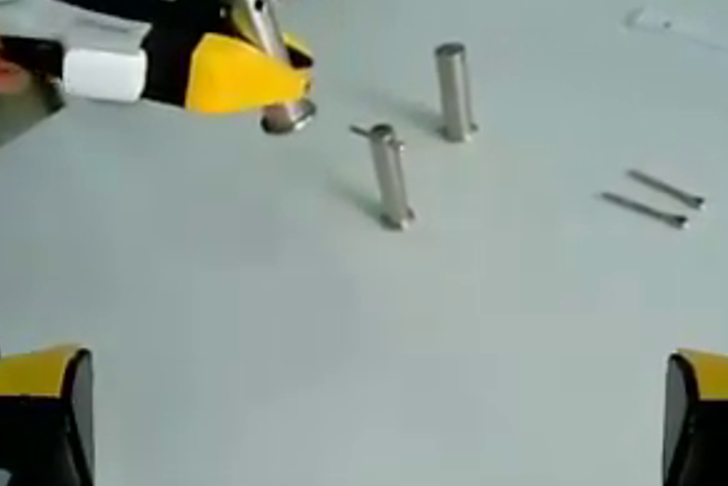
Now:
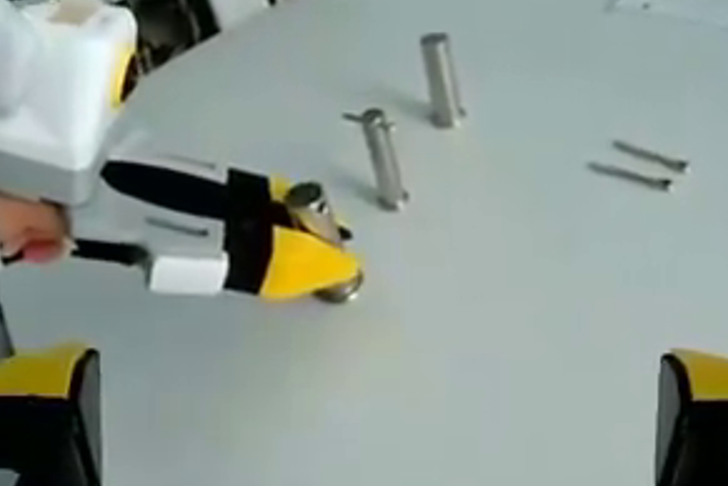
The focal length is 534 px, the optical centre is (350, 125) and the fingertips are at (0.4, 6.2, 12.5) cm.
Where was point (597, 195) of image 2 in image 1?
[609, 226]
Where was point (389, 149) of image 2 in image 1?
[396, 167]
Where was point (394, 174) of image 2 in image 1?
[400, 192]
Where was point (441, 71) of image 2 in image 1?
[455, 83]
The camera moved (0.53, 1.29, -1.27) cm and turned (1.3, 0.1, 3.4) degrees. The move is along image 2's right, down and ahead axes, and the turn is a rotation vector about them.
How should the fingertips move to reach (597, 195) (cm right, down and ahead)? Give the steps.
Same point in image 1: (609, 226)
Lens distortion: too large to triangulate
Estimated depth: about 27.7 cm
Right of the camera: about 13.9 cm
Down from the camera: about 3.9 cm
Offset = (right, down, depth) - fingertips = (13.9, 3.9, 27.7) - (0.4, 6.2, 12.5) = (13.5, -2.3, 15.2) cm
Between the fingers? no
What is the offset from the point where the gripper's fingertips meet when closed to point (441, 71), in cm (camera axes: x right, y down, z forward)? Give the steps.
Same point in image 1: (455, 83)
Lens distortion: small
With the camera's turn undone = (455, 83) rotated by (-1.3, -0.1, -3.4) degrees = (452, 89)
Parallax in y = 89 - 71 = 18 px
Pixels from centre = 89 - 125 = -36 px
Depth = (focal length * move down - pixels from centre * move ahead) / parallax = (534 * 1.29 - (-36) * (-1.27)) / 18 = (688.86 - 45.72) / 18 = 643.14 / 18 = 35.7 cm
Right of the camera = (x - centre x) * depth / focal length = (441 - 350) * 35.7 / 534 = 6.1 cm
Down from the camera = (y - centre y) * depth / focal length = (71 - 125) * 35.7 / 534 = -3.6 cm
Offset = (right, down, depth) - fingertips = (6.1, -3.6, 35.7) - (0.4, 6.2, 12.5) = (5.7, -9.8, 23.2) cm
Between the fingers? no
